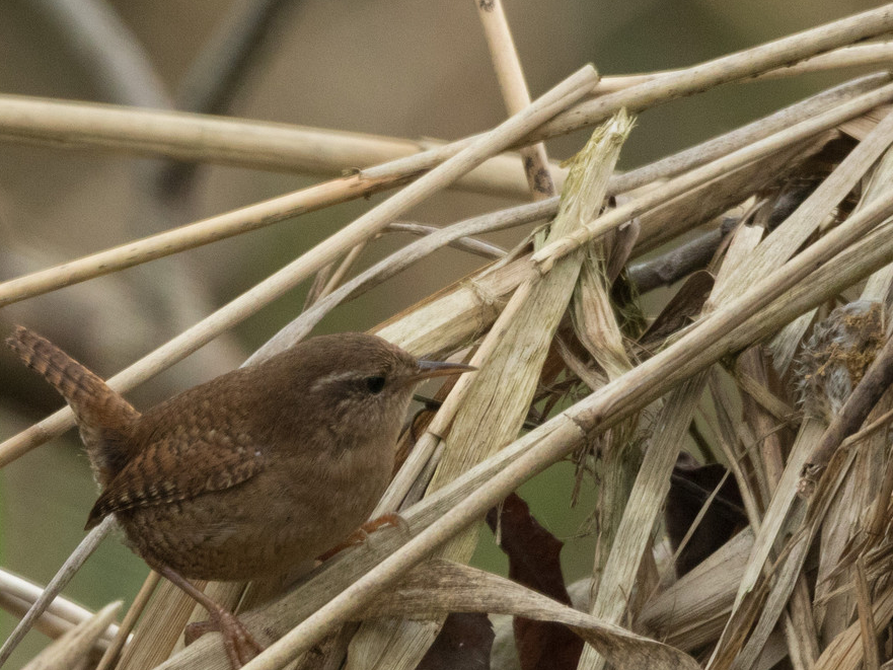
Tell me the distance between the camera and the small brown bird.
a. 187 centimeters
b. 46 centimeters
c. 378 centimeters
d. 93 centimeters
b
Find the distance between the curled dry leaf near x=546, y=581 and the camera.
a. 21 centimeters
b. 40 centimeters
c. 74 centimeters
d. 11 centimeters
b
